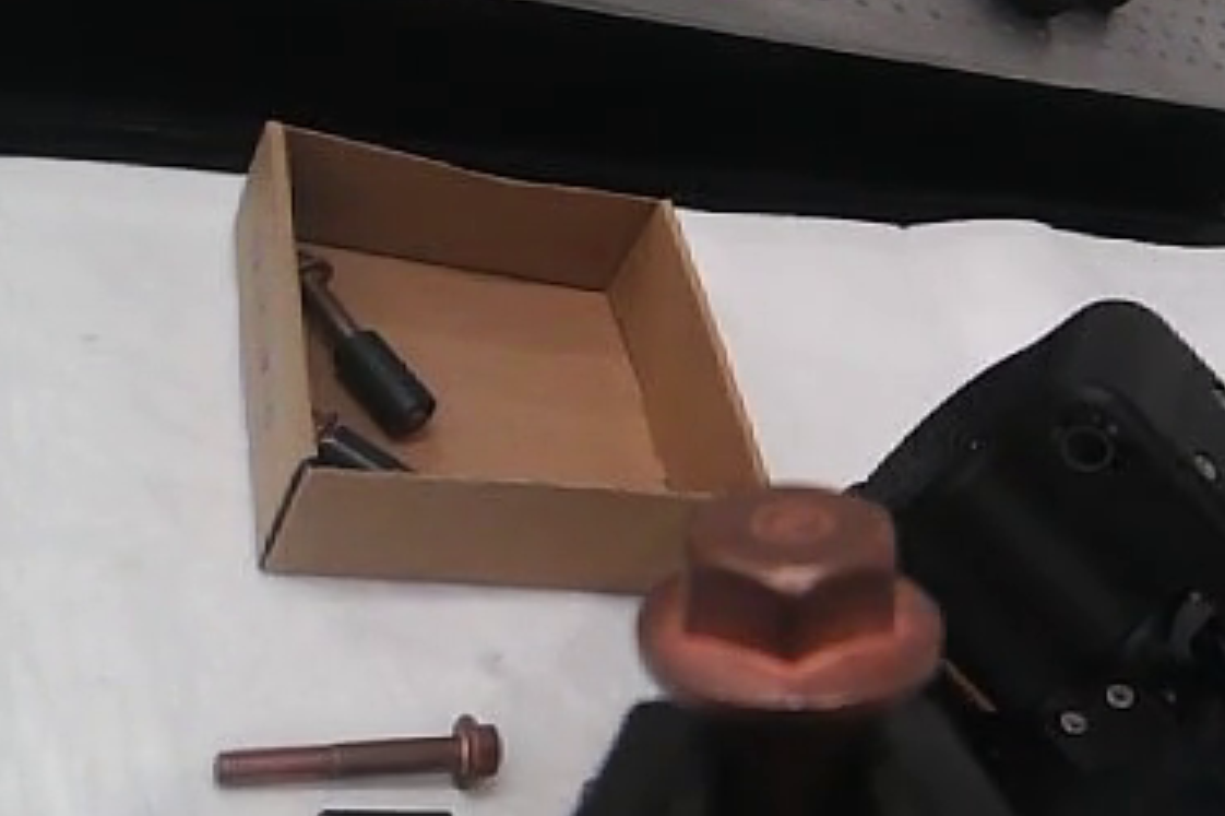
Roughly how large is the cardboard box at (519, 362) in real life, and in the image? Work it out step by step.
Real size ~ 15.6 cm
Endpoints: (243, 346), (730, 375)
Apparent size = sqrt((730 - 243)**2 + (375 - 346)**2) = 488 px
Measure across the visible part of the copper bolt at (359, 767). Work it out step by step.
Real size ~ 6.7 cm
Endpoints: (235, 786), (498, 747)
Apparent size = sqrt((498 - 235)**2 + (786 - 747)**2) = 266 px
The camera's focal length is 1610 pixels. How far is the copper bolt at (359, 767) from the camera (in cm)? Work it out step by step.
Depth = focal length * real size / apparent size = 1610 * 6.7 / 266 = 40.6 cm
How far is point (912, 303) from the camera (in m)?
0.725
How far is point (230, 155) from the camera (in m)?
0.603
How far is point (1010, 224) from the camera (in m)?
0.813
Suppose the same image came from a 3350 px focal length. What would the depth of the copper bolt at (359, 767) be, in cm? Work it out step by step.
Depth = focal length * real size / apparent size = 3350 * 6.7 / 266 = 84.4 cm
